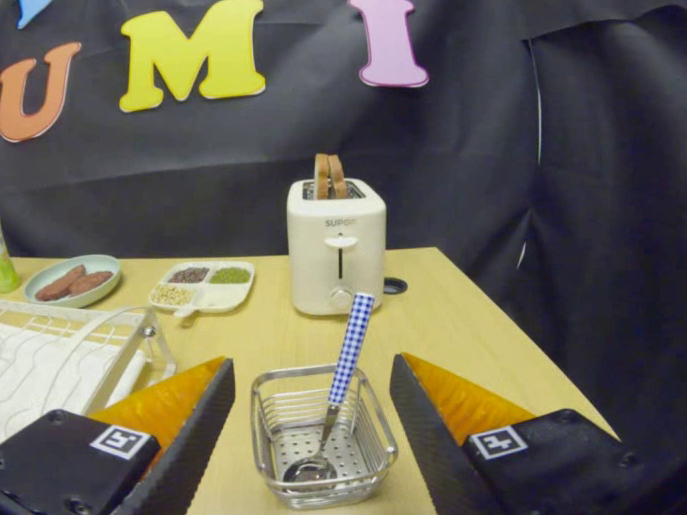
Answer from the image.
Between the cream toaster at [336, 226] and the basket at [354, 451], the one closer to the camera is the basket.
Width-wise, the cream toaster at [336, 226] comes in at 11 cm.
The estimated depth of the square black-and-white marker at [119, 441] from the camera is 6 cm.
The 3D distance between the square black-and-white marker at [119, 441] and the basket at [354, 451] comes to 21 cm.
